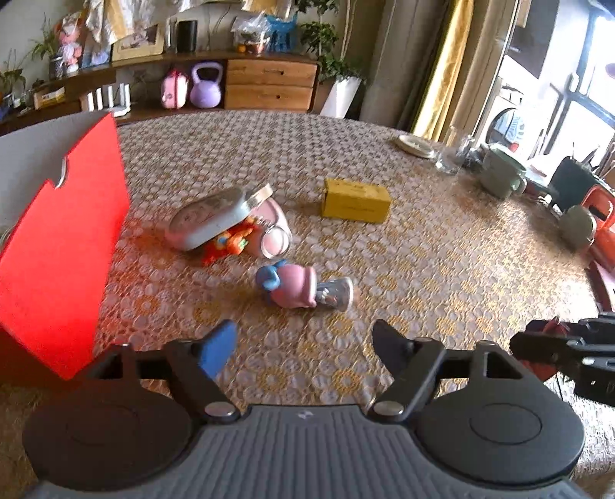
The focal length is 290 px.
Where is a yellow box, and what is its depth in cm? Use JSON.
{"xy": [346, 200], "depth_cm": 28.2}
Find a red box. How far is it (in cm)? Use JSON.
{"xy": [62, 184], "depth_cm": 12.6}
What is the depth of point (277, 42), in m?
1.402
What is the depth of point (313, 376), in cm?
17.4
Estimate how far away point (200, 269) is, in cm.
22.0
